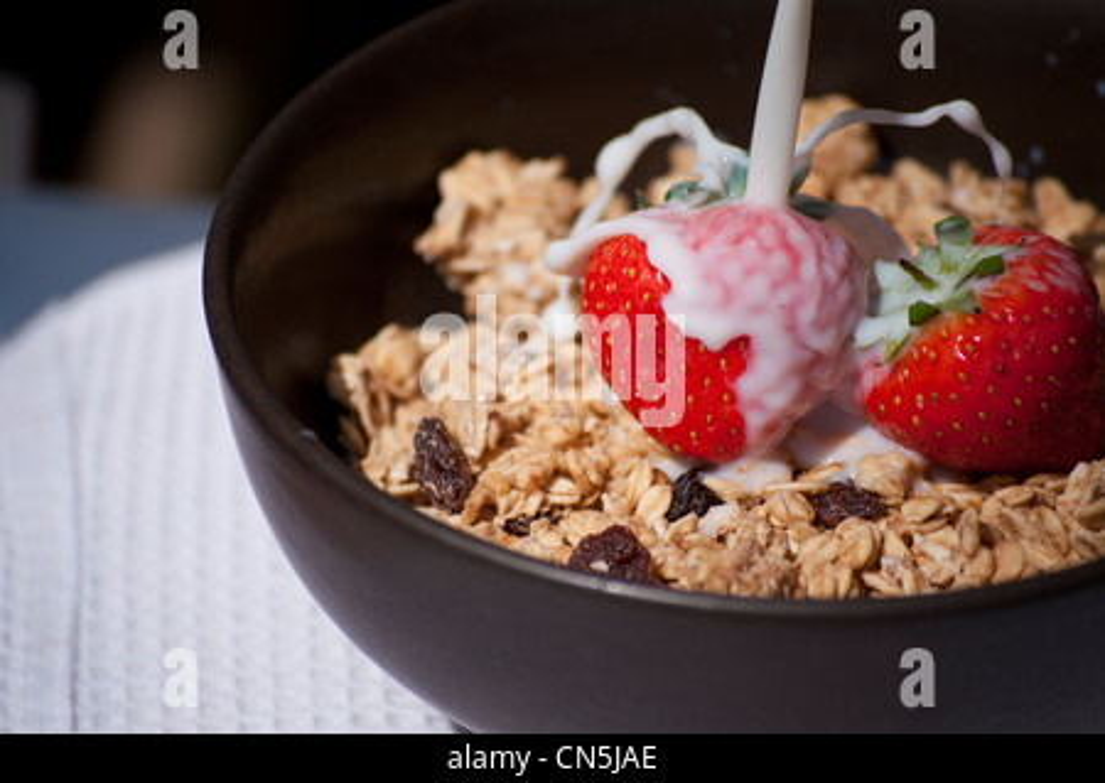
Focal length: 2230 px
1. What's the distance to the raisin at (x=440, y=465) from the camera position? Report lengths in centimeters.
28.4 cm, roughly.
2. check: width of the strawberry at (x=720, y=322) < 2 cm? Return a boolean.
false
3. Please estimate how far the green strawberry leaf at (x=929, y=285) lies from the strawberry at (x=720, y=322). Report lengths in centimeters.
They're about 2.6 cm apart.
